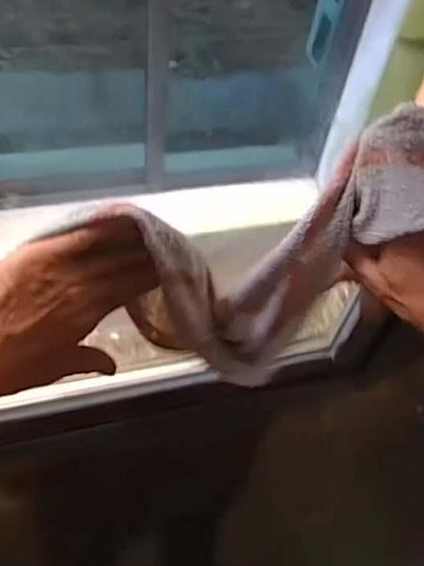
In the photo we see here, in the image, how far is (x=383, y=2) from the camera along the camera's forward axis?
1303 millimetres

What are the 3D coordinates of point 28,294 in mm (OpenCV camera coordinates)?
(-108, 3, 311)

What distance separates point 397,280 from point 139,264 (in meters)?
0.191

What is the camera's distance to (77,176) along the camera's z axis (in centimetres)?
172.4

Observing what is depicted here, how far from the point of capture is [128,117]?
2581mm

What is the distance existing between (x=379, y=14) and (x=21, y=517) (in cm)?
143.7

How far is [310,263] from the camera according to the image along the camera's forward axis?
385 mm

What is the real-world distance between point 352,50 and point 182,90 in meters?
1.134

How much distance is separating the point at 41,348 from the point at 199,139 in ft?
7.964

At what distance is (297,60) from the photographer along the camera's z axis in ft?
7.745

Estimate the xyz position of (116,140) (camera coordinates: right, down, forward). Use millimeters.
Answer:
(-501, -779, 2652)

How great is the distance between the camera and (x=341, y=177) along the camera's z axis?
357 mm

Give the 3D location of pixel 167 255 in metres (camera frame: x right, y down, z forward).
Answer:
(-0.030, -0.023, 0.358)

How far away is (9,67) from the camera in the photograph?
2294 millimetres

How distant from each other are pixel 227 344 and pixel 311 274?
9.3 cm

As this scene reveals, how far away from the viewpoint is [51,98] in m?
2.442

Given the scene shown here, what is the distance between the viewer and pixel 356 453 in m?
0.854
